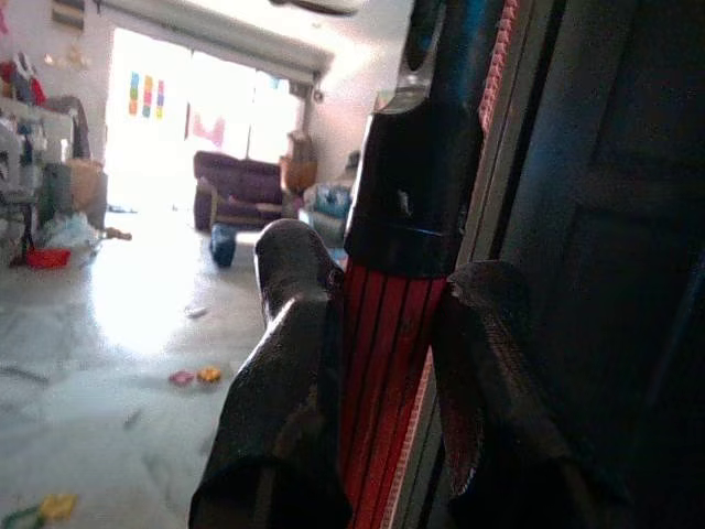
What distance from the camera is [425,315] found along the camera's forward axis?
0.291ft

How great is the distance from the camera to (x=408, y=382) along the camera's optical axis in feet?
0.309

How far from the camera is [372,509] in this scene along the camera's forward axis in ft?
0.344

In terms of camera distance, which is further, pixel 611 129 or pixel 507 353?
pixel 611 129

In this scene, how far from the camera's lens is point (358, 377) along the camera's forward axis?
0.092 m

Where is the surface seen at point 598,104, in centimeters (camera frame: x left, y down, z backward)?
(-45.7, -29.3, -82.2)

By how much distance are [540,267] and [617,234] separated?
152 millimetres

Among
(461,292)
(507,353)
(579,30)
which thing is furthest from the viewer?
(579,30)

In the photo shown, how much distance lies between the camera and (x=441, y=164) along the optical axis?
7.8 cm

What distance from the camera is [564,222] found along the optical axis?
0.863 metres

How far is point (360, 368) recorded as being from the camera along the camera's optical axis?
9.1cm

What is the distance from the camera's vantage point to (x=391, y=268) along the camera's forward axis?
0.276ft

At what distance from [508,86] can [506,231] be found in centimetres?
27.4

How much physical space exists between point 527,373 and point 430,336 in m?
0.030

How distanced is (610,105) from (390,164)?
917 millimetres

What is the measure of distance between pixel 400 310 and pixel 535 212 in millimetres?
865

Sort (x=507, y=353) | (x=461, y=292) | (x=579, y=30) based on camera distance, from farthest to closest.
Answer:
(x=579, y=30) → (x=461, y=292) → (x=507, y=353)

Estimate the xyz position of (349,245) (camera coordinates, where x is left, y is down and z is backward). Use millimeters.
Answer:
(1, -3, -89)

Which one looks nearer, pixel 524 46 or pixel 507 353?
pixel 507 353

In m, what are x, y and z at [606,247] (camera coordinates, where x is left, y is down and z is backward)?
(-0.488, -0.028, -0.851)

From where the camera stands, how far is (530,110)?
848 millimetres

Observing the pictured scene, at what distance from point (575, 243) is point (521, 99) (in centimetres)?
29.4

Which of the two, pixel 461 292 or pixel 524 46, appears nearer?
pixel 461 292
